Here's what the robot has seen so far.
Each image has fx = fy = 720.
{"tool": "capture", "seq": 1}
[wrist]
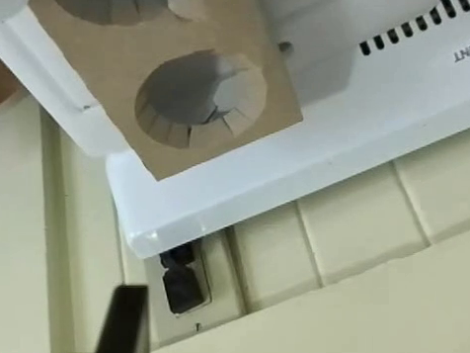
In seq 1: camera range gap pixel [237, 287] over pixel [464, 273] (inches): 3.3
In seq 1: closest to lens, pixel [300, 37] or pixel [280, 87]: pixel [280, 87]
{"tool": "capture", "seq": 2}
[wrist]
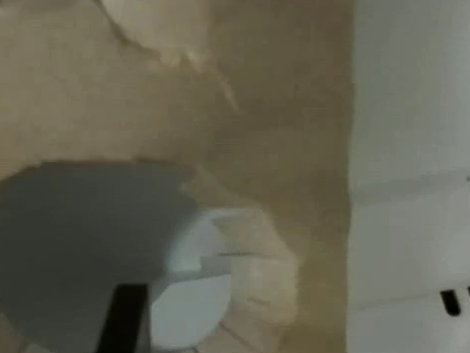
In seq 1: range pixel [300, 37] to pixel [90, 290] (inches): 11.5
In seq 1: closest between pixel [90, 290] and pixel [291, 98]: pixel [291, 98]
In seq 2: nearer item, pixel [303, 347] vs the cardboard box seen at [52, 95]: cardboard box seen at [52, 95]
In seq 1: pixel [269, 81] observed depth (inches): 17.6
